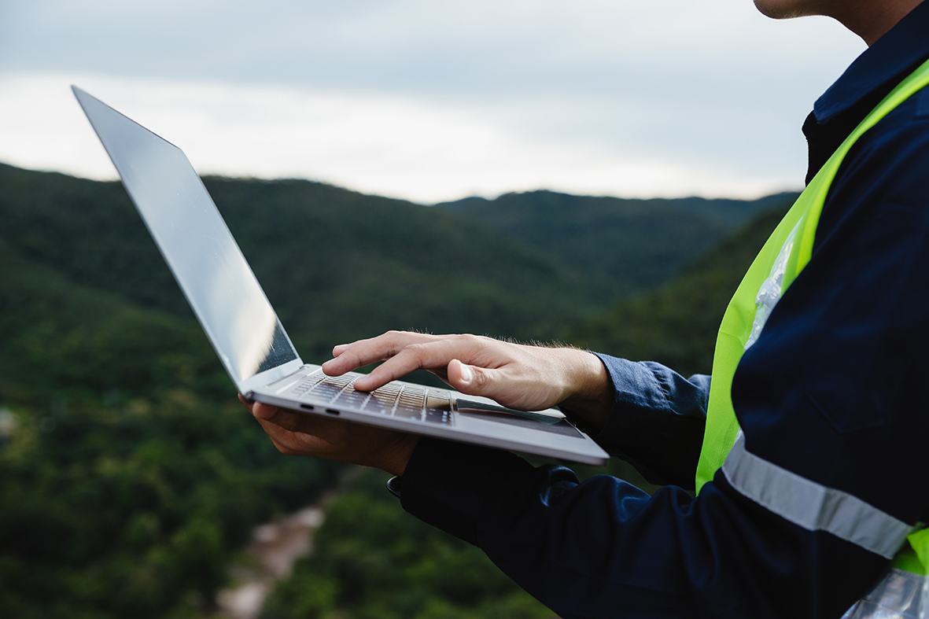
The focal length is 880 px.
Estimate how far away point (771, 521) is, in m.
0.38
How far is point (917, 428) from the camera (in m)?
0.36
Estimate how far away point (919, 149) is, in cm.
36.5
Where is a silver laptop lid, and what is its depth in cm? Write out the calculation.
Pixel: (197, 248)
Opposite edges: (75, 86), (275, 379)
Size in pixels = √((275 − 75)² + (379 − 86)²) = 355 px
Real size ≈ 21.0 cm
Depth = focal length × real size ÷ size in pixels = 880 × 21.0 ÷ 355 = 52.1 cm
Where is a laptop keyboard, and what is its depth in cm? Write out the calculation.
Pixel: (375, 399)
Opposite edges: (293, 387), (450, 409)
Size in pixels = √((450 − 293)² + (409 − 387)²) = 159 px
Real size ≈ 9.2 cm
Depth = focal length × real size ÷ size in pixels = 880 × 9.2 ÷ 159 = 50.9 cm
